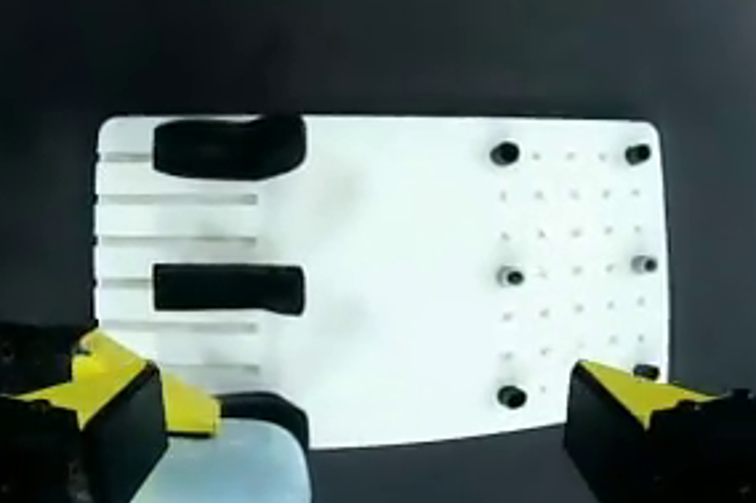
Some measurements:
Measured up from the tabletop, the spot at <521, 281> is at 1.6cm.
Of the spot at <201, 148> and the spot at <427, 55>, the spot at <201, 148> is higher.
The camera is 26.7cm above the tabletop.
